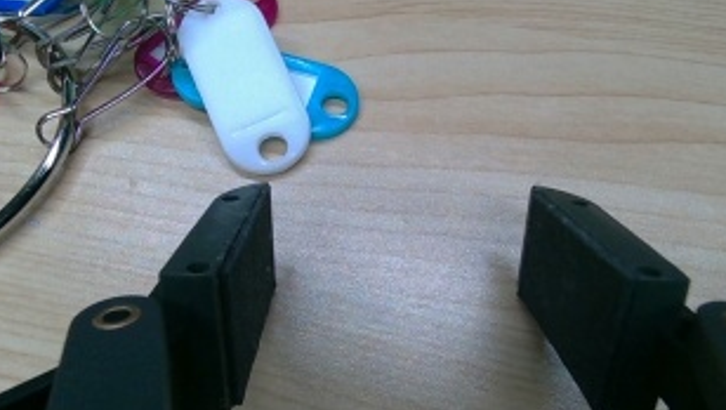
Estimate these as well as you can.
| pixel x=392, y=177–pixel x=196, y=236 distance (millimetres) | 58 |
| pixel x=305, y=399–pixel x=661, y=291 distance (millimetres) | 64 |
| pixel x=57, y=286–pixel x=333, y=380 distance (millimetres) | 62 |
